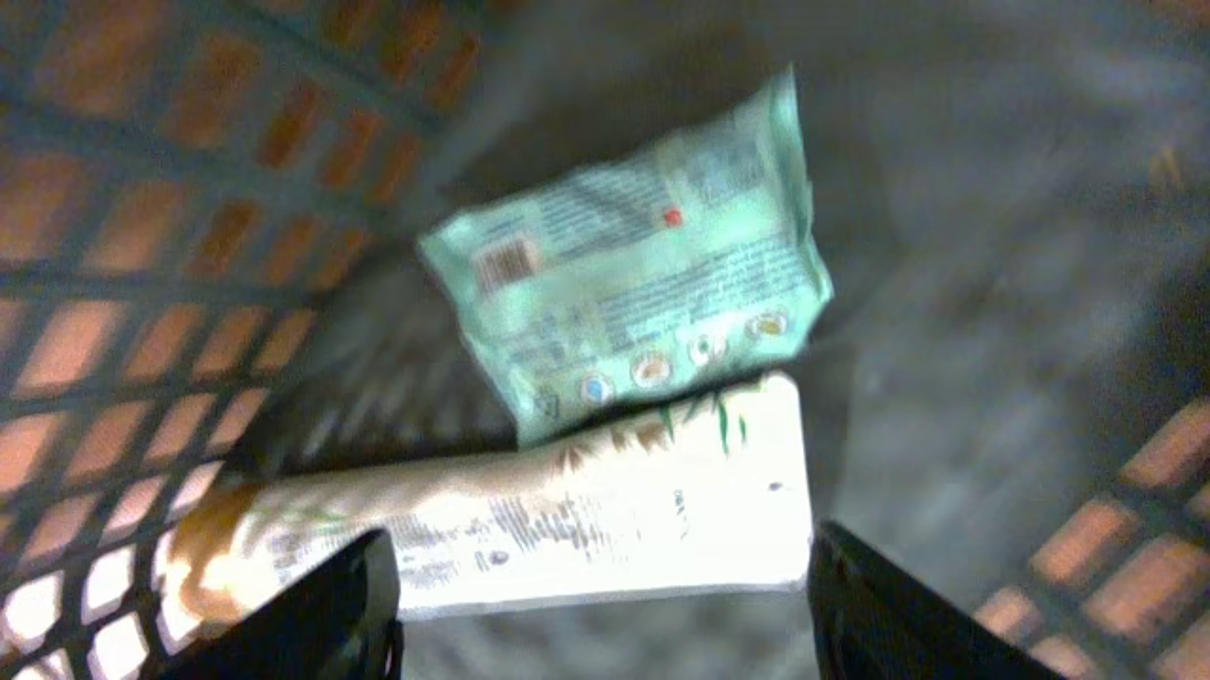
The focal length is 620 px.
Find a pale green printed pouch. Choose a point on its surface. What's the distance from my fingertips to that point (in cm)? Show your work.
Where the fingertips would meet: pixel (601, 558), depth ≈ 9.5 cm
Pale green printed pouch: pixel (636, 280), depth ≈ 18.4 cm
Ahead = object depth - fingertip depth = 18.4 - 9.5 = 8.9 cm
Right of the fingertips ≈ 0.9 cm
Down from the fingertips ≈ -5.2 cm
Total distance = √(ahead² + right² + down²) = √(8.9² + 0.9² + (-5.2)²) = 10.3 cm
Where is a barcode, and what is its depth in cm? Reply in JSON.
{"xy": [505, 263], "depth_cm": 19.7}
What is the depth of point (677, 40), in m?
0.201
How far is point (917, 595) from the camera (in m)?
0.073
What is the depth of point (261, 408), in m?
0.228
